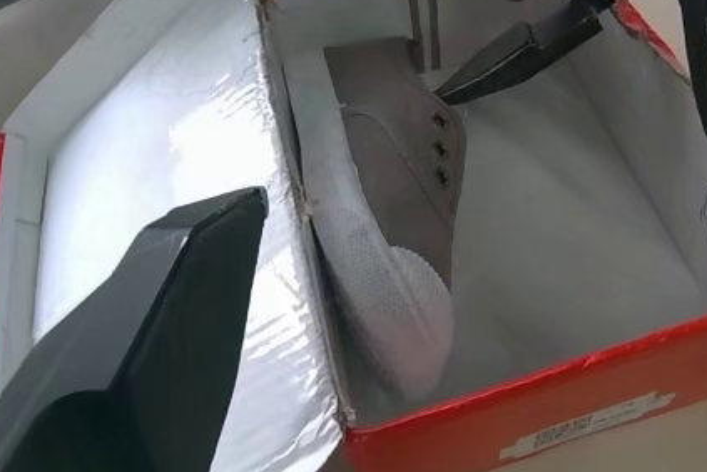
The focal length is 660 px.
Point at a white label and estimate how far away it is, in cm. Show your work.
Location: (644, 404)
Edges: (500, 453), (673, 395)
Apparent size = √((673 − 500)² + (453 − 395)²) = 182 px
True size ≈ 5.9 cm
Depth = focal length × true size ÷ apparent size = 660 × 5.9 ÷ 182 = 21.4 cm
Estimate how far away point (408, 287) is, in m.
0.193
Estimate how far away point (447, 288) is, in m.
0.205
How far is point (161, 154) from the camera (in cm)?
23.7
